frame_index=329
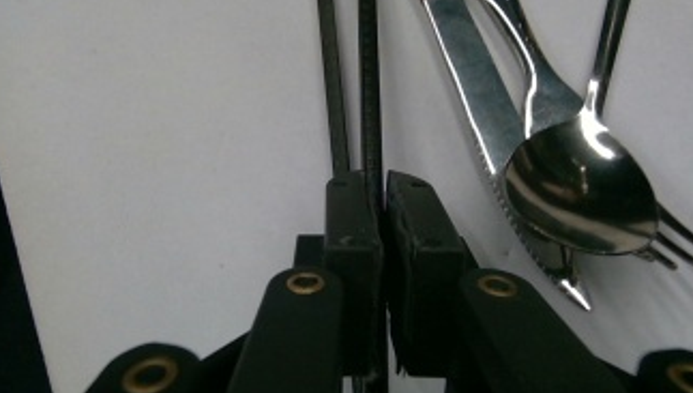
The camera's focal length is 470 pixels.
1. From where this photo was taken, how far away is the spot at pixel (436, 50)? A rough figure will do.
About 150 mm.
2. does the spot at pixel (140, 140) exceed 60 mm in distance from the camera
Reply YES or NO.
YES.
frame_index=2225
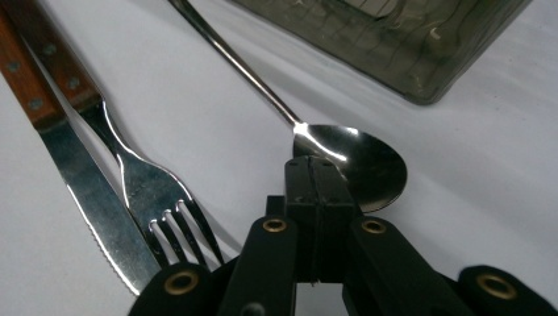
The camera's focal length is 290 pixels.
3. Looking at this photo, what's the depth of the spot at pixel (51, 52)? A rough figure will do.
About 139 mm.
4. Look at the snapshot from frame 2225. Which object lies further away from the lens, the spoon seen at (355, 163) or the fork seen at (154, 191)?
The fork.
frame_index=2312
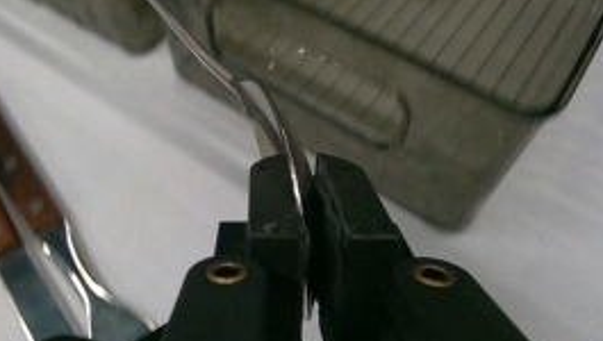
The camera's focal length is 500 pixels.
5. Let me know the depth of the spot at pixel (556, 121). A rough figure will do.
About 227 mm.
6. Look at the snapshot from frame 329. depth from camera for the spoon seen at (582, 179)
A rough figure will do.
About 112 mm.
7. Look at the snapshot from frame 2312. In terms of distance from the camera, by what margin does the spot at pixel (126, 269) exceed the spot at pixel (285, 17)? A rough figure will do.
About 27 mm.
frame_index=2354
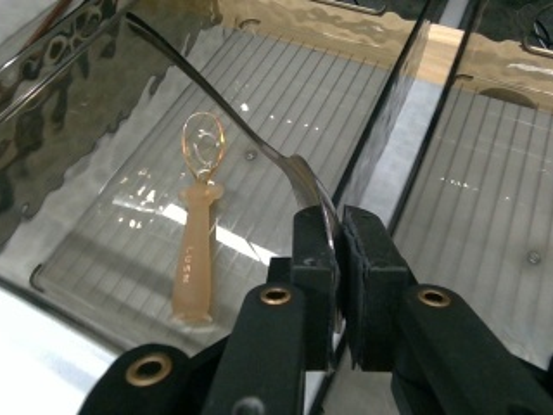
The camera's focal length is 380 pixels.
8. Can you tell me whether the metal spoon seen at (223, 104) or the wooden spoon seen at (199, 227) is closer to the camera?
The wooden spoon.
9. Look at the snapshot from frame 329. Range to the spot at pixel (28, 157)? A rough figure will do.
About 143 mm.
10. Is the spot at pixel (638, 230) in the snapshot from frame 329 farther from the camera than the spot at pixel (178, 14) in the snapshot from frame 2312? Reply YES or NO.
NO.
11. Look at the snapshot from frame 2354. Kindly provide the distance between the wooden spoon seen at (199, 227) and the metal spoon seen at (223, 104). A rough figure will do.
About 101 mm.
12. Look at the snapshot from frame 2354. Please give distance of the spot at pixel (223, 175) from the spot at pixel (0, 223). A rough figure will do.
About 122 mm.
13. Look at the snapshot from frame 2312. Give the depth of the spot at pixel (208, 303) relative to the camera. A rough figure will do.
About 63 mm.
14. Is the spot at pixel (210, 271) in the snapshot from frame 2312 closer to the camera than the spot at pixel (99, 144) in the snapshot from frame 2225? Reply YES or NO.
YES.
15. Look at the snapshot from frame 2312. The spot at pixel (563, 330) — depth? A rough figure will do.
About 178 mm.
